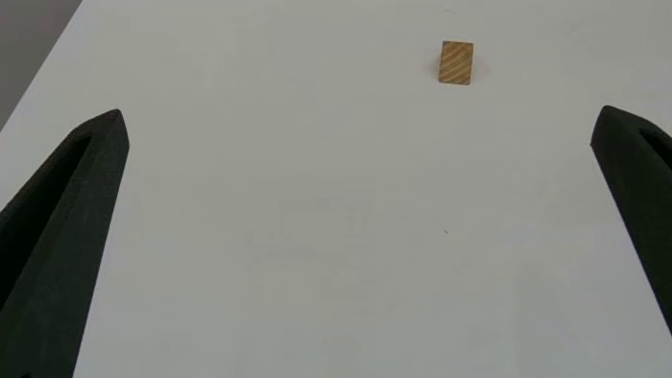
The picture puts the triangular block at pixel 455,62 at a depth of 49.4 cm.
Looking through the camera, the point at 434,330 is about 33.6 cm away.
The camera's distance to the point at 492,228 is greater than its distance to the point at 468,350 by 6.0 cm.
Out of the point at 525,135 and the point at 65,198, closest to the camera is the point at 65,198.
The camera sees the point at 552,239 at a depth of 37.9 cm.
